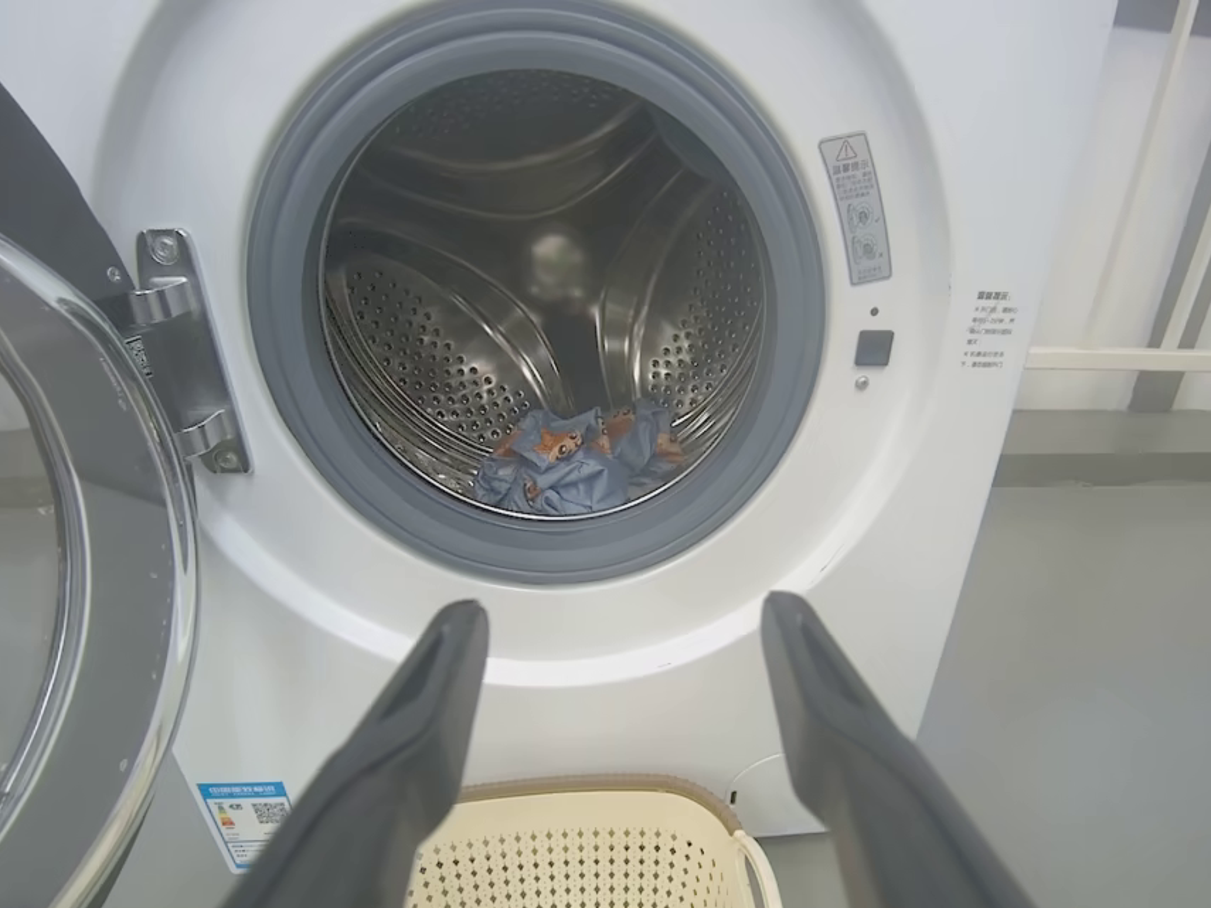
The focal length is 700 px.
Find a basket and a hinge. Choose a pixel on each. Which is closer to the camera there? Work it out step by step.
Basket: at (582, 904), depth ≈ 54.0 cm
Hinge: at (162, 316), depth ≈ 33.0 cm
Depths: 33.0 < 54.0
Closer: hinge
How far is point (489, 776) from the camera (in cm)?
51.6
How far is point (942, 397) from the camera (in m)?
0.402
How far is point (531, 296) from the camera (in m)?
0.665
